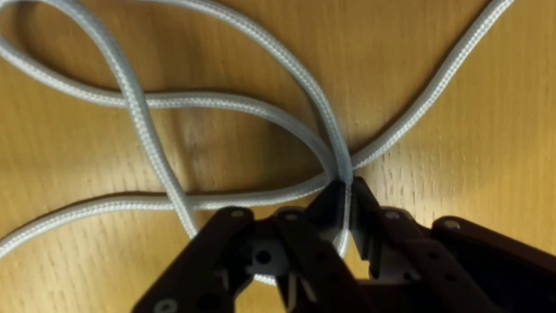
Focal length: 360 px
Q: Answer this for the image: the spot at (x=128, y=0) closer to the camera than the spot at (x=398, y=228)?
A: No
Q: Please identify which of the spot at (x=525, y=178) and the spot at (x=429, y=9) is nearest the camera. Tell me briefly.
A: The spot at (x=429, y=9), it seems.
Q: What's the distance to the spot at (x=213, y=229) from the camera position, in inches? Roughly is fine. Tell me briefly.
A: I'd say 5 inches.
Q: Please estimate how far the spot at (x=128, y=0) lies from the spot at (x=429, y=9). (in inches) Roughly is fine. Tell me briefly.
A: I get 5 inches.
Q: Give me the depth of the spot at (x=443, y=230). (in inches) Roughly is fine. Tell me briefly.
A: Depth: 5 inches.
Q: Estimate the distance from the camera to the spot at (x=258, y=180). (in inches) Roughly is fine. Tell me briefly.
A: Around 7 inches.
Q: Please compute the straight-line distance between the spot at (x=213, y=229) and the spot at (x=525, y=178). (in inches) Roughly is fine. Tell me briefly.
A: About 7 inches, straight-line.
